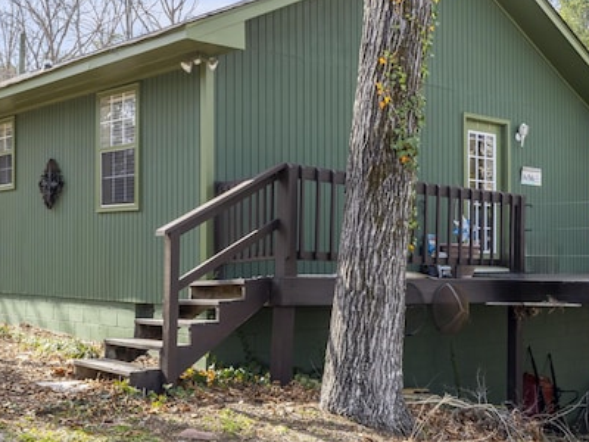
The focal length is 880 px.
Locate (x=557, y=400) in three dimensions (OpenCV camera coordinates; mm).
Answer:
(3769, 2568, 12437)

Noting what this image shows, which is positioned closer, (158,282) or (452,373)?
(158,282)

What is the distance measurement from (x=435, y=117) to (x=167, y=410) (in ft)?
19.0

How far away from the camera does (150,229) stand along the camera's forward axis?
9260mm

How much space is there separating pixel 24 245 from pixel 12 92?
2.04 m

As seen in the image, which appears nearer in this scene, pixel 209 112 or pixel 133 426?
pixel 133 426

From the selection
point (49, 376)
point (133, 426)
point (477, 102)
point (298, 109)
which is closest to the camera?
point (133, 426)

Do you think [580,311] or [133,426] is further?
[580,311]

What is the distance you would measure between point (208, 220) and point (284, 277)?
960mm

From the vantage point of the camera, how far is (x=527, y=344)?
1231 cm

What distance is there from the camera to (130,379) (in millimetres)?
6968

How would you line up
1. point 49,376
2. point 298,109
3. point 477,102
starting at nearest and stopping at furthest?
1. point 49,376
2. point 298,109
3. point 477,102

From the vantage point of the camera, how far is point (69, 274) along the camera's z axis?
10.5 m

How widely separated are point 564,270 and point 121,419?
833 cm

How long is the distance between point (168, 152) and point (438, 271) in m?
3.06

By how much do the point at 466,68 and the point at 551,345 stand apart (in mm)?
4349

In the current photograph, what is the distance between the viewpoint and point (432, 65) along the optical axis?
35.9ft

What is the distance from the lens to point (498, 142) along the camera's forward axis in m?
12.0

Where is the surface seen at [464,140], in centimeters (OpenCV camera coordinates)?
(222, -105, 1140)

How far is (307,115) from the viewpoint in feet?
31.4

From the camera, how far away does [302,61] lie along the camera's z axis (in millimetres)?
9540

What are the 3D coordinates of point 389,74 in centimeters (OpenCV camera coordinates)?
(72, -111, 665)

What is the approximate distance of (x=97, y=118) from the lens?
1007cm
